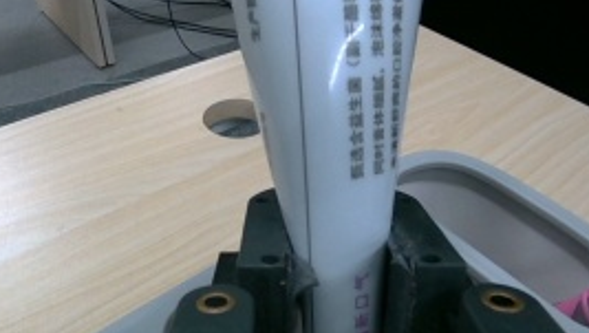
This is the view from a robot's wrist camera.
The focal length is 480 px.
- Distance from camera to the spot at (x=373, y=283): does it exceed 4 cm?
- yes
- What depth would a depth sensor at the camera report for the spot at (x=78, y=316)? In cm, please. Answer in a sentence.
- Looking through the camera, the spot at (x=78, y=316) is about 22.3 cm away.
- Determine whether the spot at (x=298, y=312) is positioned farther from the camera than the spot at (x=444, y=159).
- no
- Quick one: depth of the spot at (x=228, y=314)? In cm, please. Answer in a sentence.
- From the viewpoint of this photo, the spot at (x=228, y=314) is 6.5 cm away.
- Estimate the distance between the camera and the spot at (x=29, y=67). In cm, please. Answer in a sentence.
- The picture puts the spot at (x=29, y=67) at a depth of 157.8 cm.
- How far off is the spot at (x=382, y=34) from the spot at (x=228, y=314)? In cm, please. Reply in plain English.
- Straight-line distance, the spot at (x=228, y=314) to the spot at (x=382, y=34): 4.8 cm.
